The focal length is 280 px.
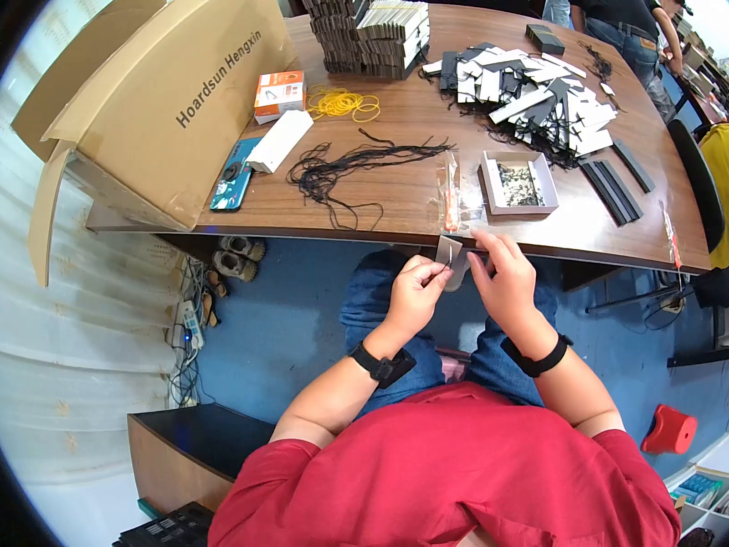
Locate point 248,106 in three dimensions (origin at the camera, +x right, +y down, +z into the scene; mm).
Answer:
(-252, -342, 477)

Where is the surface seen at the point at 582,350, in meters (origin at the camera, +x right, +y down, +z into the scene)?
(0.959, 0.355, 0.940)

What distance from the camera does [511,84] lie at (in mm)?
376

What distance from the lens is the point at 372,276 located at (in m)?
0.550

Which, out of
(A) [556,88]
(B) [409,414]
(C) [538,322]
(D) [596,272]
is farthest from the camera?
(D) [596,272]

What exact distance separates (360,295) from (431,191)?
23.8 centimetres

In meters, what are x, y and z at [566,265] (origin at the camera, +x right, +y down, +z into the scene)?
(0.850, -0.026, 0.965)

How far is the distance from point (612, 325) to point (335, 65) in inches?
57.18

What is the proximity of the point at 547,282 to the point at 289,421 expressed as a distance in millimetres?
1152

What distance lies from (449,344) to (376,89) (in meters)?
0.865

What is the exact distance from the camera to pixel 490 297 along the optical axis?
1.050 ft

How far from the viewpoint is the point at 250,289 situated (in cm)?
122.7

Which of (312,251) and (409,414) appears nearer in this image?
(409,414)

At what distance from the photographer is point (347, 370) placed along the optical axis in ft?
1.205

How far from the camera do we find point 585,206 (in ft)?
1.120

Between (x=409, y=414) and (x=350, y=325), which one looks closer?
(x=409, y=414)

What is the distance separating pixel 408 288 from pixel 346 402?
178 millimetres

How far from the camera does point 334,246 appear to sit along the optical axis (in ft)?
4.046

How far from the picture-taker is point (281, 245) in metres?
1.276

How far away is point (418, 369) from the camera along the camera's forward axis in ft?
1.615

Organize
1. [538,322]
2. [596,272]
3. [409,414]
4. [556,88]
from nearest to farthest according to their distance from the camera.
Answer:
[409,414] → [538,322] → [556,88] → [596,272]

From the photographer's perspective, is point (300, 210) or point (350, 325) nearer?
point (300, 210)

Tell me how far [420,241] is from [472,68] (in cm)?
37.7
